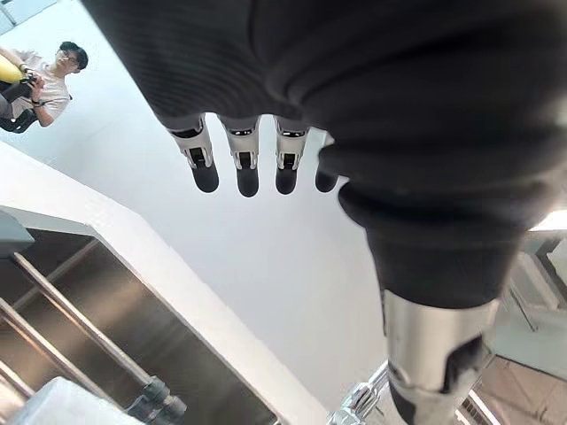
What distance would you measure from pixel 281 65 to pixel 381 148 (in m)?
0.031

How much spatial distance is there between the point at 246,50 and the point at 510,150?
61mm

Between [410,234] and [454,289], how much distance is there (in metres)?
0.018

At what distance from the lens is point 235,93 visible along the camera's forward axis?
73mm

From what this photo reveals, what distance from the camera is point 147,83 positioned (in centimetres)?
7.5

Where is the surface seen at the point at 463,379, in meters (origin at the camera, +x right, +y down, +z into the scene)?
(0.044, 0.041, 0.069)

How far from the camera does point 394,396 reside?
83 mm

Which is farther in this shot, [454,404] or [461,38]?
[454,404]

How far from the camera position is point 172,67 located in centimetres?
6.8

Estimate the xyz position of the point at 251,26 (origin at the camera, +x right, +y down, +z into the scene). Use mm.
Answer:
(-9, -44, 60)

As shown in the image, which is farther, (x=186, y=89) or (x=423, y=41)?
(x=186, y=89)

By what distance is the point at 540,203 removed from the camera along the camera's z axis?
5.7 centimetres

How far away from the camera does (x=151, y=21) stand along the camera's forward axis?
0.203 ft

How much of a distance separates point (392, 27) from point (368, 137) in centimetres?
2.0

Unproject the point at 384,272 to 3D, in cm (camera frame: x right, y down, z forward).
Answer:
(2.4, 1.4, 7.0)

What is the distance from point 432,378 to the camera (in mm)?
69

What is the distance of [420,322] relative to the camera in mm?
65

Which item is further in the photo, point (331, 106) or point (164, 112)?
point (164, 112)

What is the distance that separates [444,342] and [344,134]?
0.055 m

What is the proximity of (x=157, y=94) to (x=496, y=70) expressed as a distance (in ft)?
0.265

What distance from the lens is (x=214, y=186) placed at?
0.530 feet
